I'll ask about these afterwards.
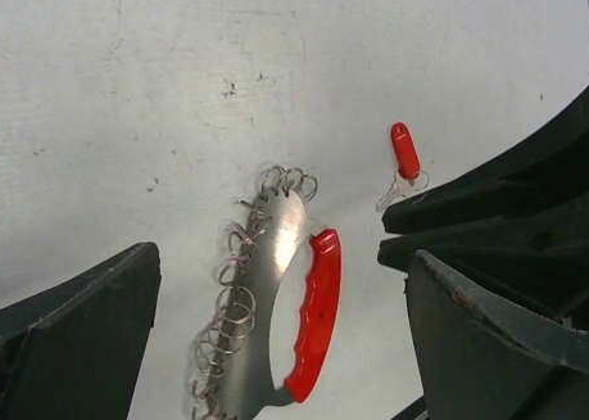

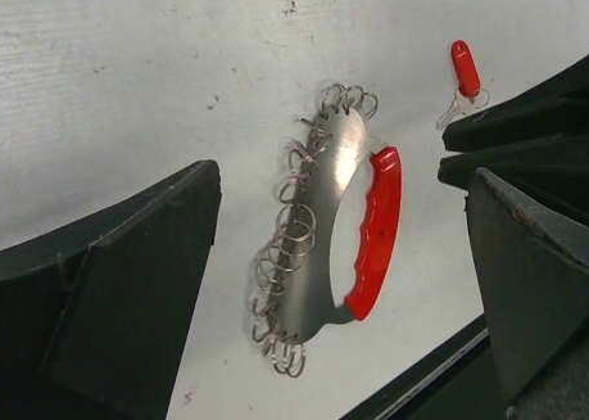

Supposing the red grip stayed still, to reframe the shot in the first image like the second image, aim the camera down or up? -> down
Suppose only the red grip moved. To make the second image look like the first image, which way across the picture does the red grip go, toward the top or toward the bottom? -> toward the bottom
